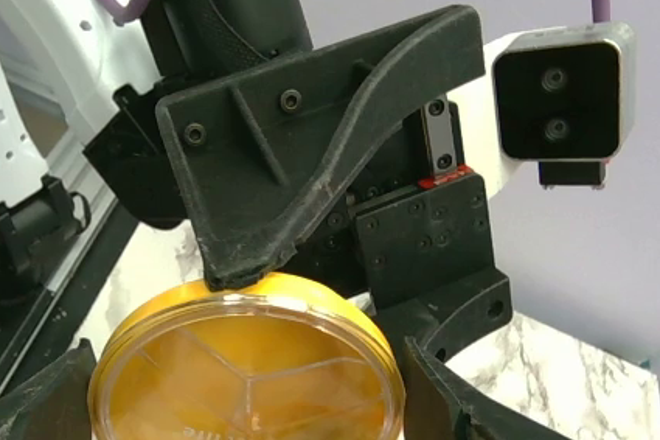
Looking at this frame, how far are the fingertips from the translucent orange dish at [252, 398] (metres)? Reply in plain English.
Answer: The translucent orange dish is 0.010 meters away.
